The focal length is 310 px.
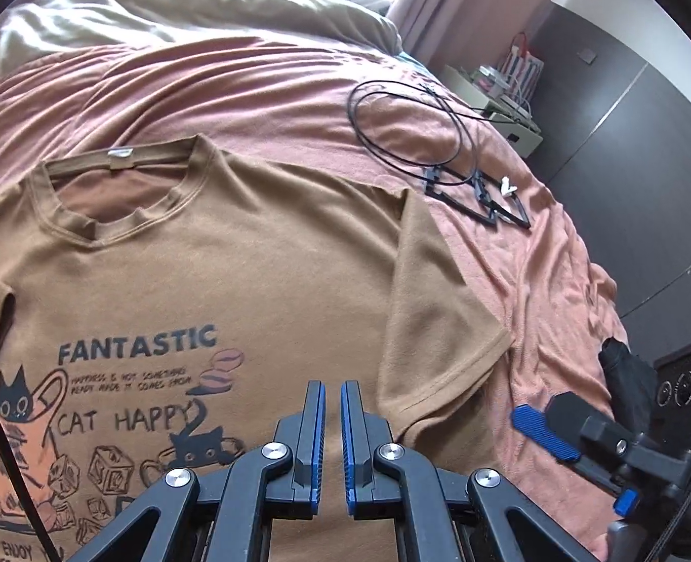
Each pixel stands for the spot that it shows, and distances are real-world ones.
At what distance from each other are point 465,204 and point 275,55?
14.44 inches

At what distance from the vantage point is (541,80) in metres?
1.07

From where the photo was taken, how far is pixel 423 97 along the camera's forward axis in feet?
1.49

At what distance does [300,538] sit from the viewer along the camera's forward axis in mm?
122

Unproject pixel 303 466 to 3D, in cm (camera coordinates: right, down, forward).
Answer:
(-1.0, 4.5, 6.6)

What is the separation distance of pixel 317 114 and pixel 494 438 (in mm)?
388

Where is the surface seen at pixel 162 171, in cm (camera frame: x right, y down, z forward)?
(-16.4, -10.4, 23.7)

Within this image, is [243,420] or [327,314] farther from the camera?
[327,314]

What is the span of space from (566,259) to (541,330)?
0.625ft

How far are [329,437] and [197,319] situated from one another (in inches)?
4.30

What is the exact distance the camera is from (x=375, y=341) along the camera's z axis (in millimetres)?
212

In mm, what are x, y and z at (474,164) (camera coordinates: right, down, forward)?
(194, -177, 421)

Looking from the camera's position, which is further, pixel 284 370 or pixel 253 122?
pixel 253 122

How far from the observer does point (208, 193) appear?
241 millimetres

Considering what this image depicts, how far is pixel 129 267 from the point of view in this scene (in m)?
0.18

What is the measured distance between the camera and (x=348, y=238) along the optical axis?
0.26 m

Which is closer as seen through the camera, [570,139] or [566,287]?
[566,287]

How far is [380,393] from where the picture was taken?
188 mm

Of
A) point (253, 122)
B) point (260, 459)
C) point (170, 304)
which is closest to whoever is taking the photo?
point (260, 459)

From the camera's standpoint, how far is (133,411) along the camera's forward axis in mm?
134

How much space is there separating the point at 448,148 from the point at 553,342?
0.974 feet

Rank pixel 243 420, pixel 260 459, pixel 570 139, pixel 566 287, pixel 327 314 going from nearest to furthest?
pixel 260 459 < pixel 243 420 < pixel 327 314 < pixel 566 287 < pixel 570 139
